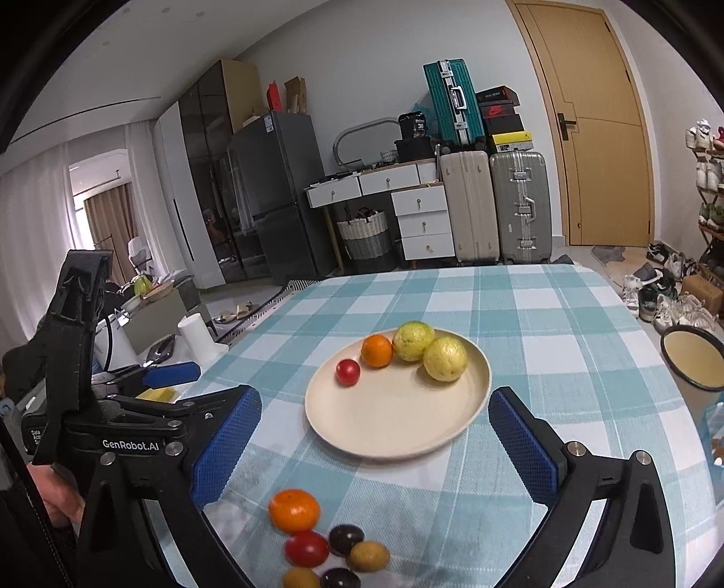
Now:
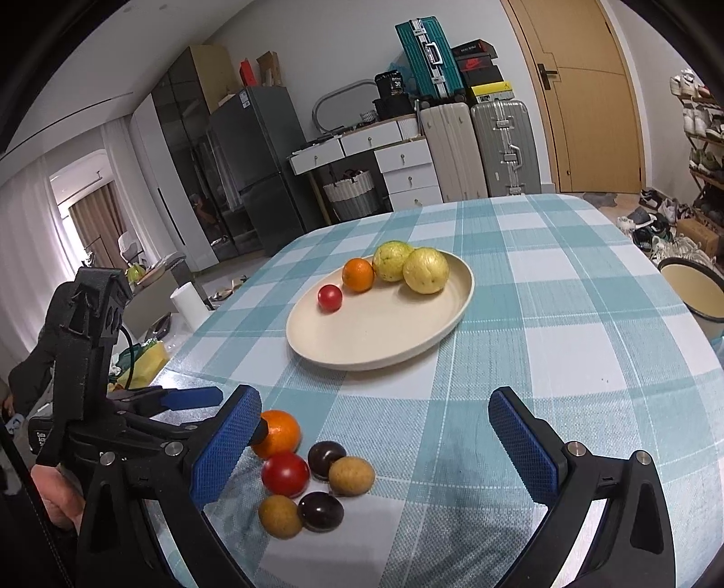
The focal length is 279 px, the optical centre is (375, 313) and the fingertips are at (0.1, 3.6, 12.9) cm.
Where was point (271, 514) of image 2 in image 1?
[296, 584]
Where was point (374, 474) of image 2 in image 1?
[389, 554]
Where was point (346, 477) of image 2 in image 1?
[366, 560]
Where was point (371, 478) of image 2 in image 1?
[387, 558]
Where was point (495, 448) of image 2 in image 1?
[495, 537]
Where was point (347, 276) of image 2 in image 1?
[367, 352]
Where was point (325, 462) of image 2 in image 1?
[346, 543]
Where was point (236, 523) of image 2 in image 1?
[256, 580]
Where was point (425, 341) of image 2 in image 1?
[441, 438]
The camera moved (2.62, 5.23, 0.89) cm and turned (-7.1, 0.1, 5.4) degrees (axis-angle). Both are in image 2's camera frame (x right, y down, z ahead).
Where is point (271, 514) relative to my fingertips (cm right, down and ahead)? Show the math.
Match in image 1: (296, 584)
Lens distortion: too large to triangulate
Depth ≈ 12.5 cm
Right of the camera ≈ -6.1 cm
Down from the camera ≈ 11.9 cm
From the fingertips = (right, down, depth) − fingertips = (-6.1, 11.9, 12.5) − (0.1, 3.6, 12.9) = (-6.2, 8.3, -0.4) cm
Would the fingertips close on that exact spot? no
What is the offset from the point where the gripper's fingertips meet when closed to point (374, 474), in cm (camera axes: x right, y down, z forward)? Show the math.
Match in image 1: (389, 554)
Lens distortion: too large to triangulate
Depth ≈ 15.2 cm
Right of the camera ≈ -0.1 cm
Down from the camera ≈ 10.0 cm
From the fingertips = (right, down, depth) − fingertips = (-0.1, 10.0, 15.2) − (0.1, 3.6, 12.9) = (-0.2, 6.4, 2.3) cm
Would the fingertips close on that exact spot? no
